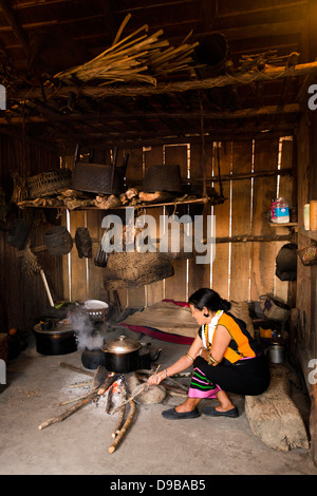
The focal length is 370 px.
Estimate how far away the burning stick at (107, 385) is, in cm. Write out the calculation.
Endpoints: (116, 374), (97, 394)
Physical span ≈ 32.6 cm
Span in the image = √((116 − 97)² + (394 − 374)²) = 28 px
Depth = focal length × physical span / span in the image = 370 × 32.6 / 28 = 430.8 cm
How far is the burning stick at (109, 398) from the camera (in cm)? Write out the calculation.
Endpoints: (111, 386), (107, 414)
Physical span ≈ 31.3 cm
Span in the image = √((111 − 107)² + (414 − 386)²) = 28 px
Depth = focal length × physical span / span in the image = 370 × 31.3 / 28 = 413.6 cm
